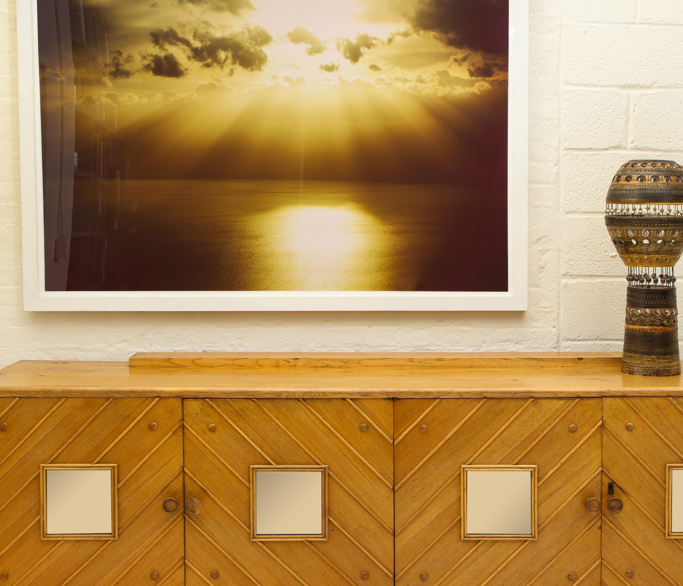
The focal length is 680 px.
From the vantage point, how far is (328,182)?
197 centimetres

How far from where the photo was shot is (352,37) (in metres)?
1.95

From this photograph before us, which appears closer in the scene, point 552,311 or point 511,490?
point 511,490

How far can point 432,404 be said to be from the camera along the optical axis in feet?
5.23

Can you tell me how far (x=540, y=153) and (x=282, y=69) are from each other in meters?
0.78

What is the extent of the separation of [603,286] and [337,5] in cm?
111

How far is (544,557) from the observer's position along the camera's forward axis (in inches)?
62.3

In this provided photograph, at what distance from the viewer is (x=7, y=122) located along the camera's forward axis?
6.64ft

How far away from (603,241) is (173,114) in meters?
1.30

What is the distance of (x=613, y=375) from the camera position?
1727 millimetres

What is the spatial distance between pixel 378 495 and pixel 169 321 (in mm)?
830

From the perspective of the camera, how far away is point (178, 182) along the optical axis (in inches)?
78.2

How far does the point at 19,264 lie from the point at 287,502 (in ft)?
3.55

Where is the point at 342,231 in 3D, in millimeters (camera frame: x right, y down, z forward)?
(5, -177, 1975)

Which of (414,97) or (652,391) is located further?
(414,97)

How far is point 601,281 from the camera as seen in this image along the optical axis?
195cm

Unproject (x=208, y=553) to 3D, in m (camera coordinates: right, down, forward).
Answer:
(-0.32, 0.63, 1.64)

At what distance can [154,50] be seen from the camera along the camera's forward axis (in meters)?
1.97

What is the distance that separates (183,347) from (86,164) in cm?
59

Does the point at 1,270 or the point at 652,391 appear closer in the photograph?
the point at 652,391

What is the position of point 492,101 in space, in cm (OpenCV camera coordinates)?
(43, -55, 193)
